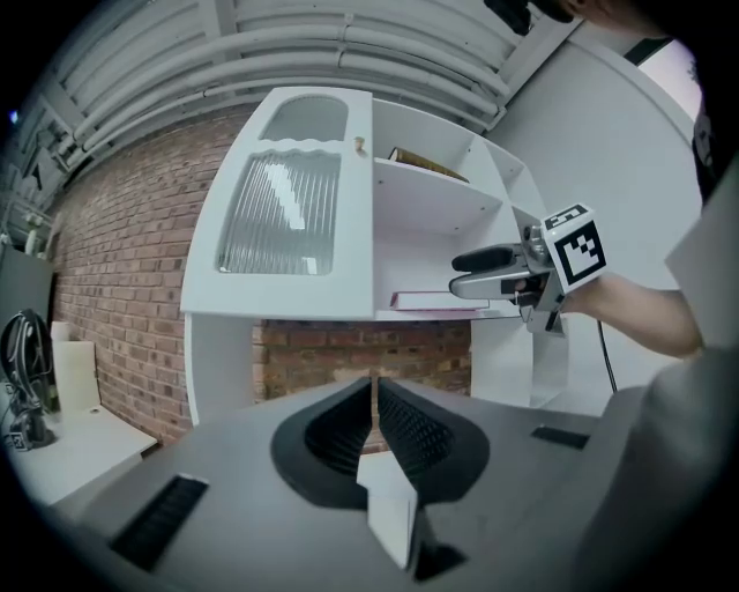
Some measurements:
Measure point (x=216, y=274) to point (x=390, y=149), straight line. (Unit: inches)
Roughly 27.0 inches.
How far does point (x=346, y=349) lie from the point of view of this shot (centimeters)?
The depth is 53.2 centimeters.
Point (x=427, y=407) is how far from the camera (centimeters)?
It's roughly 6.8 centimeters from the lens.
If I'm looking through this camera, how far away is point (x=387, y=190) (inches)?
Somewhere near 15.5 inches.
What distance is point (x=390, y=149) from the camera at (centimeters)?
54.7 centimeters or so.
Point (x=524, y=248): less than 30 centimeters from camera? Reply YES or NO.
YES
